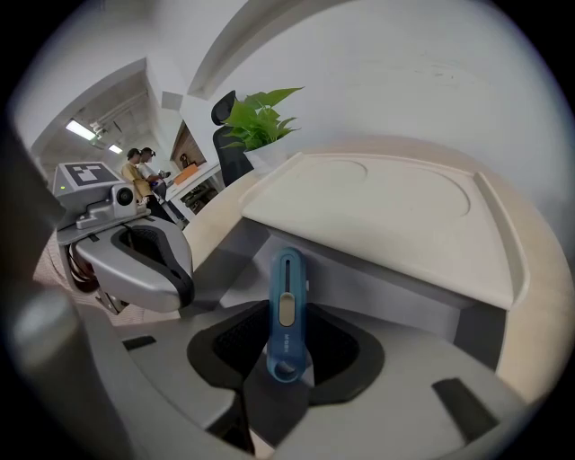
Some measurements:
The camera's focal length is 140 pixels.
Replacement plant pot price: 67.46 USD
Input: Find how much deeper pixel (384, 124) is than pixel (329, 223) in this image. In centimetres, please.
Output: around 30.0 centimeters
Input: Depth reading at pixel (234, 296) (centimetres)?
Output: around 15.3 centimeters
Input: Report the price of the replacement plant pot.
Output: 67.46 USD
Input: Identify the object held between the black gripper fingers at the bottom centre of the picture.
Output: It is a slim blue plastic tool with a pale sliding button, which looks like a utility knife.
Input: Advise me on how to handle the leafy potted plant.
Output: Lift it by its pot and keep it upright so the leaves and soil aren't disturbed.
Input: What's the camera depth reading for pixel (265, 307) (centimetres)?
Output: around 9.6 centimeters
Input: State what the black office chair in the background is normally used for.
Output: Sitting at a desk
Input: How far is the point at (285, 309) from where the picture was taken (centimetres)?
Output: around 9.8 centimeters
